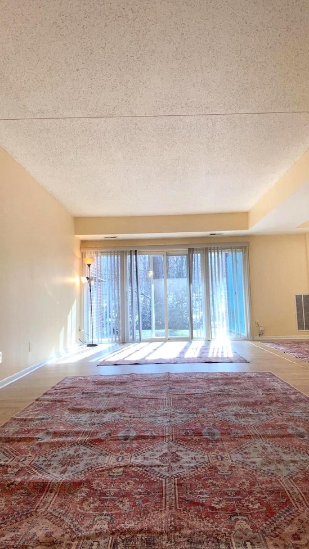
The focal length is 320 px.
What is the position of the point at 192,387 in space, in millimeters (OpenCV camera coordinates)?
(350, 1051, 2955)

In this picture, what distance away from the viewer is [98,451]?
1.69 m

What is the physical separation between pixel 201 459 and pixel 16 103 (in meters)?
2.95

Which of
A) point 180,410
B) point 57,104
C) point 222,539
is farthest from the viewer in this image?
point 57,104

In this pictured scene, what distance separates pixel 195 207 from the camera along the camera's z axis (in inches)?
239

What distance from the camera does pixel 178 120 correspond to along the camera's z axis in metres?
3.08

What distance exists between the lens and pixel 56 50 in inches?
85.4

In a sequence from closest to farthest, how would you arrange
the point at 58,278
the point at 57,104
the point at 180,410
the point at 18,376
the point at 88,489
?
the point at 88,489 < the point at 180,410 < the point at 57,104 < the point at 18,376 < the point at 58,278

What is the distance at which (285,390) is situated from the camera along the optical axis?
2793mm

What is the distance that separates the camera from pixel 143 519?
3.72 feet

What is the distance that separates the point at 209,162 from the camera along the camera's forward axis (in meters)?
4.07

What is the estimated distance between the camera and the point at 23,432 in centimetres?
197

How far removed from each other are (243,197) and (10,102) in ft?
12.9

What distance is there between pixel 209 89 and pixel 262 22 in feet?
2.24

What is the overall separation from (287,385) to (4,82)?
346cm

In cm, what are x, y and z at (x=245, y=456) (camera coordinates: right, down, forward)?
(46, 92, 160)

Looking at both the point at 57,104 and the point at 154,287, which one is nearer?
the point at 57,104

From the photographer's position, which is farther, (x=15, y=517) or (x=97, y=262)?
(x=97, y=262)

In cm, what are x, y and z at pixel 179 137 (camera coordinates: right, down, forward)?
(26, -143, 341)

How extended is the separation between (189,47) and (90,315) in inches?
222

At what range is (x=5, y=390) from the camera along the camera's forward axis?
10.1 ft

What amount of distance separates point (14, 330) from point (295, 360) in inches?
140

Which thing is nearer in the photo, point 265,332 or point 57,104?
point 57,104
